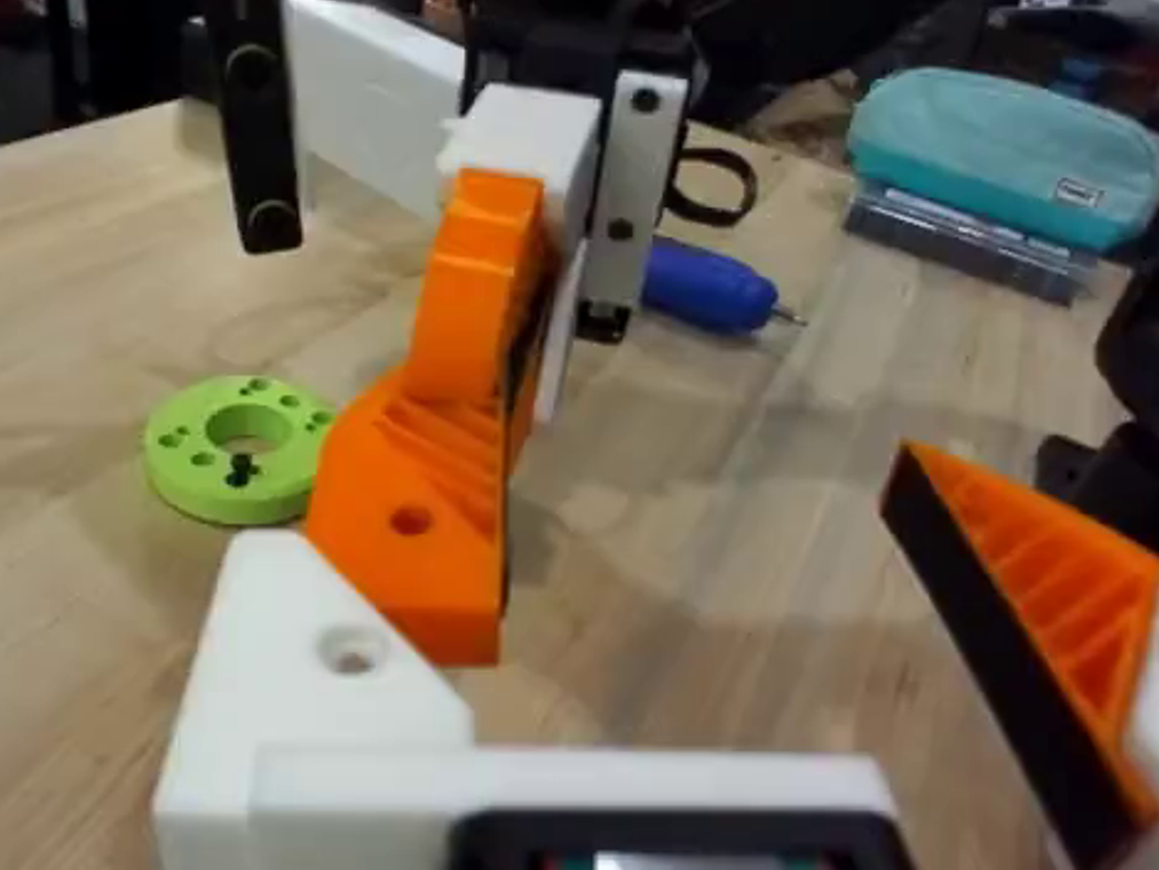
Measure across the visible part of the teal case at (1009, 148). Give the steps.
True span ≈ 11.1 cm
Opposite edges: (987, 216), (1030, 87)
Apparent span = √((1030 − 987)² + (216 − 87)²) = 136 px
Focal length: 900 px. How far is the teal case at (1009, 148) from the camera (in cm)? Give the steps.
Distance = focal length × true span ÷ apparent span = 900 × 11.1 ÷ 136 = 73.5 cm
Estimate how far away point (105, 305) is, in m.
0.498
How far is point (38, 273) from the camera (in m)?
0.512
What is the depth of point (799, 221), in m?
0.768
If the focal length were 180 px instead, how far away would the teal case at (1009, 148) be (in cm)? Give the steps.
Distance = focal length × true span ÷ apparent span = 180 × 11.1 ÷ 136 = 14.7 cm
